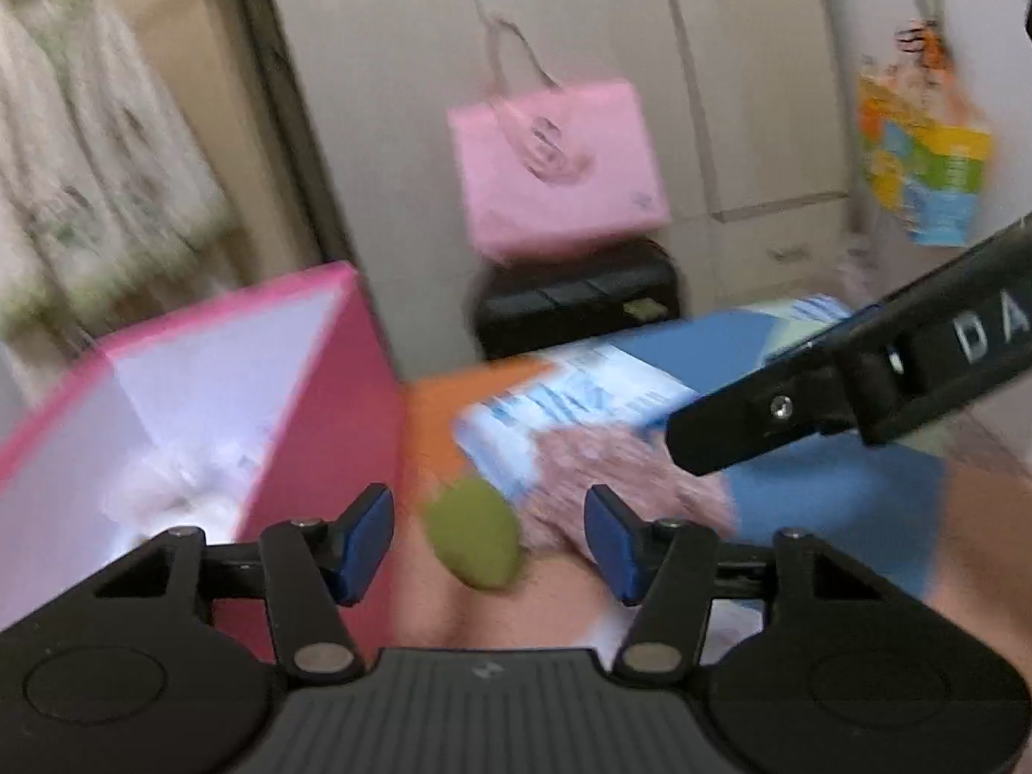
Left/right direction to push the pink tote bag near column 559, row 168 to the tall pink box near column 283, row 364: left.
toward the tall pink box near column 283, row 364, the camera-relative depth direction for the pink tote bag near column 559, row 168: closer
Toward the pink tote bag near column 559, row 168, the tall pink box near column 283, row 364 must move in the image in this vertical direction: up.
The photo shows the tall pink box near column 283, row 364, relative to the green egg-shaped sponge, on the left.
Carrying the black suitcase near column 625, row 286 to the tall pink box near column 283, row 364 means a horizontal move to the left in the frame.
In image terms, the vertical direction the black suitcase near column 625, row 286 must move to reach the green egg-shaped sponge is down.
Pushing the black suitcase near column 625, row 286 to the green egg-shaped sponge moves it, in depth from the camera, closer
